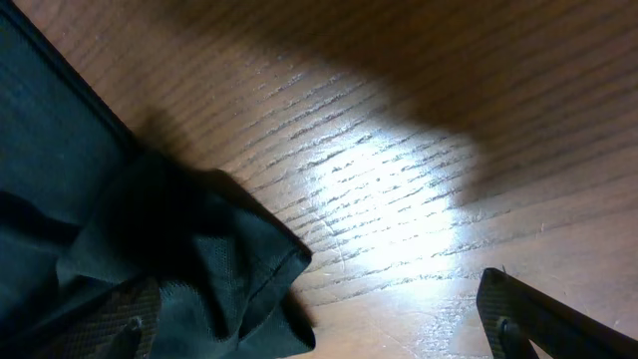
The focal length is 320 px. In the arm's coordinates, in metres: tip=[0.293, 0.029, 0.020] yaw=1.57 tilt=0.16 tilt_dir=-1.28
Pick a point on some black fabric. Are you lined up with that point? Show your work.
Black fabric: pixel (110, 215)
Where the gripper would land: (330, 227)
Offset right in the picture: about -0.078 m
Offset up in the picture: about 0.008 m
Picture right, in the arm's axes = (cos(yaw), sin(yaw)) = (cos(1.57), sin(1.57)) = (0.001, 1.000)
Picture up, in the arm's axes = (-sin(yaw), cos(yaw)) = (-1.000, 0.001)
Move = offset right * picture right + offset up * picture up = -0.078 * (0.001, 1.000) + 0.008 * (-1.000, 0.001) = (-0.008, -0.078) m
Goal = tip + move = (0.293, 0.029) + (-0.008, -0.078) = (0.285, -0.049) m
Distance to move = sqrt((-0.008)^2 + (-0.078)^2) = 0.078 m
Lined up (within 0.02 m)? 0.078 >= 0.02, so no
